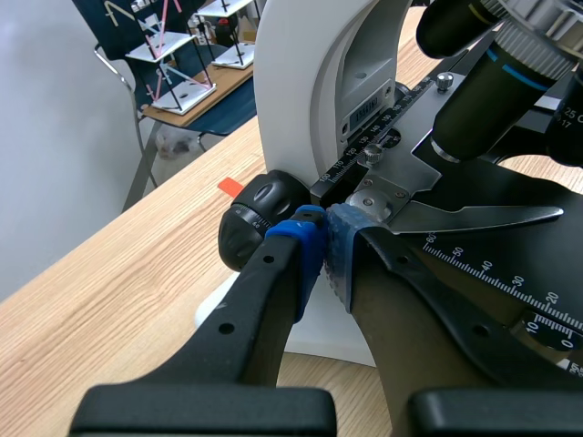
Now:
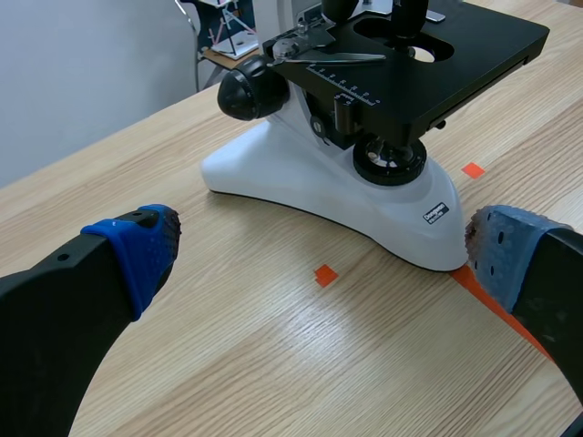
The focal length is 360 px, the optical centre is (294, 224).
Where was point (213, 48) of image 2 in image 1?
[154, 105]
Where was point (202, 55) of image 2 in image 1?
[142, 113]
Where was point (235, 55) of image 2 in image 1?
[181, 110]
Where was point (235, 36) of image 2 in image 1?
[177, 88]
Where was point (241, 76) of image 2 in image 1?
[252, 215]
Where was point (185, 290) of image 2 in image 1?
out of view
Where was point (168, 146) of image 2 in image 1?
[135, 274]
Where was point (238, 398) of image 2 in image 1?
out of view
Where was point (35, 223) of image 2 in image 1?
out of view
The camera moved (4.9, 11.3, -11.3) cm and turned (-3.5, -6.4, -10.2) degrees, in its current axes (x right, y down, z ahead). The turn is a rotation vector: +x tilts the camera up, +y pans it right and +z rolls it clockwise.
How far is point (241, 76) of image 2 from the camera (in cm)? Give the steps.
Same point in image 1: (252, 215)
Lens distortion: small
Without the rotation = (252, 215) rotated by (3.5, 6.4, 10.2) degrees = (296, 189)
Disparity in y = 189 - 76 = 113 px
Pixels from centre = 189 - 224 = -35 px
Depth = (focal length * move down - pixels from centre * move ahead) / disparity = (360 * 11.3 - (-35) * (-11.3)) / 113 = (4068 - 395.5) / 113 = 3672.5 / 113 = 32.5 cm
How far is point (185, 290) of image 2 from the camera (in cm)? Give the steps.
Same point in image 1: out of view, so can't triangulate
Depth: about 35.8 cm
